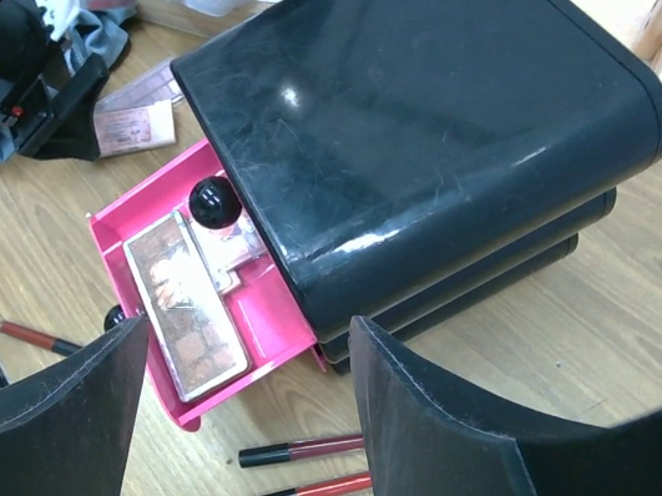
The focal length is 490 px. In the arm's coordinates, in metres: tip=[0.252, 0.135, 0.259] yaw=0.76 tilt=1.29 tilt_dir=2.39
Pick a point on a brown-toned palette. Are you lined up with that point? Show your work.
Brown-toned palette: pixel (181, 304)
Spot straight below the gripper: (323, 416)
Error right in the picture ≈ -0.084 m
Error up in the picture ≈ 0.066 m
Picture right, in the arm's axes = (cos(yaw), sin(yaw)) = (cos(0.76), sin(0.76)) = (0.725, 0.689)
Picture up, in the arm's axes = (-sin(yaw), cos(yaw)) = (-0.689, 0.725)
Move = error right * picture right + error up * picture up = -0.084 * (0.725, 0.689) + 0.066 * (-0.689, 0.725) = (-0.106, -0.010) m
New position = tip + move = (0.252, 0.135) + (-0.106, -0.010) = (0.146, 0.125) m
Distance to move = sqrt((-0.106)^2 + (-0.010)^2) = 0.106 m
Lined up (within 0.02 m)? 0.106 >= 0.02, so no
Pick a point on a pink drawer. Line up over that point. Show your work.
Pink drawer: pixel (266, 319)
Spot straight below the gripper: (323, 416)
Error right in the picture ≈ -0.029 m
Error up in the picture ≈ 0.057 m
Picture right, in the arm's axes = (cos(yaw), sin(yaw)) = (cos(0.76), sin(0.76)) = (0.725, 0.689)
Picture up, in the arm's axes = (-sin(yaw), cos(yaw)) = (-0.689, 0.725)
Move = error right * picture right + error up * picture up = -0.029 * (0.725, 0.689) + 0.057 * (-0.689, 0.725) = (-0.060, 0.021) m
New position = tip + move = (0.252, 0.135) + (-0.060, 0.021) = (0.192, 0.156) m
Distance to move = sqrt((-0.060)^2 + 0.021^2) = 0.064 m
Lined up to begin with (within 0.02 m)? 0.064 >= 0.02, so no
